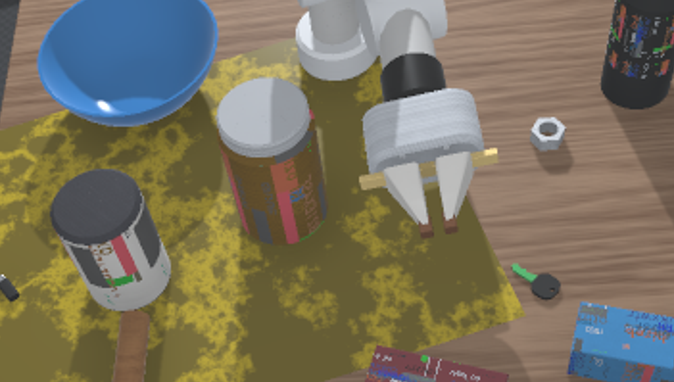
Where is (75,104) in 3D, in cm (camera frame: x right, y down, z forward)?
(-25.0, -8.2, 97.8)

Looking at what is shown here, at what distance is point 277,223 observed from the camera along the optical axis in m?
0.856

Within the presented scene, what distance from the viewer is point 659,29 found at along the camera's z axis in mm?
865

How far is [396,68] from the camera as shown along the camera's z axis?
0.842m

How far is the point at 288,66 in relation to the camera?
101.6 cm

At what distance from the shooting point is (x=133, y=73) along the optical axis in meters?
1.024

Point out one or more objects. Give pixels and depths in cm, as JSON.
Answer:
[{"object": "can", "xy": [112, 238], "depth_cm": 77.7}, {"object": "jar", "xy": [273, 160], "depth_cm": 79.4}]

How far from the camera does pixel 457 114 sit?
2.625ft

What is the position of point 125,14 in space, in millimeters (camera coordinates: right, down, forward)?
(-212, -176, 1035)

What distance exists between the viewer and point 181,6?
1.020 metres

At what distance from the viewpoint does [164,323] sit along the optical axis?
0.851 metres
